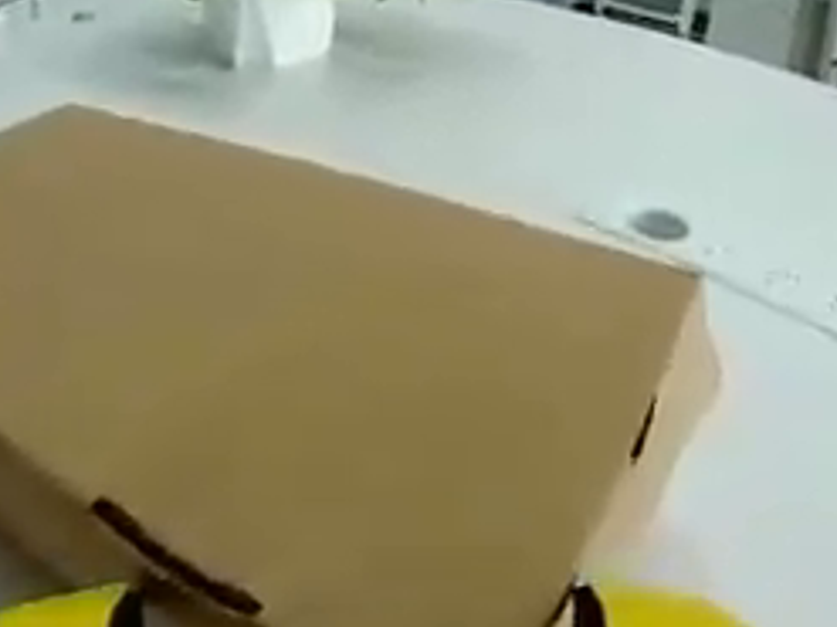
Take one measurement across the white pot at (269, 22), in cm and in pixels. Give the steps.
Physical size ≈ 13.3 cm
Edge pixels: (205, 12), (334, 2)
Size in pixels = √((334 - 205)² + (12 - 2)²) = 129 px
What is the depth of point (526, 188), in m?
0.46
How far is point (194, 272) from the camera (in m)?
0.19
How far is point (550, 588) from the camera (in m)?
0.11
